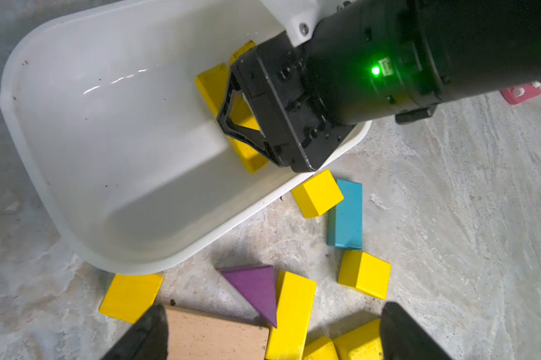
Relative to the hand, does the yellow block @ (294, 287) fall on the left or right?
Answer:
right
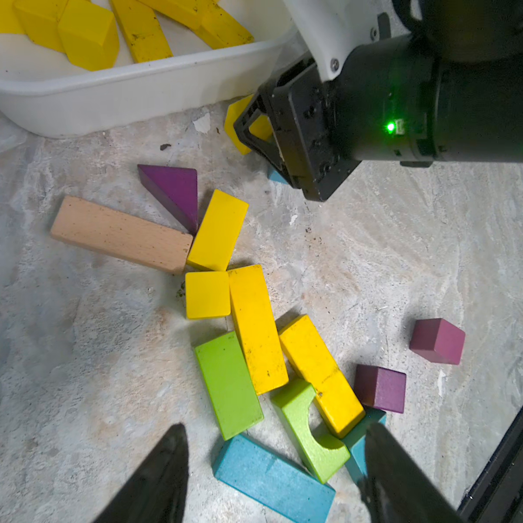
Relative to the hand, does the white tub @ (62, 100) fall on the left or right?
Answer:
left
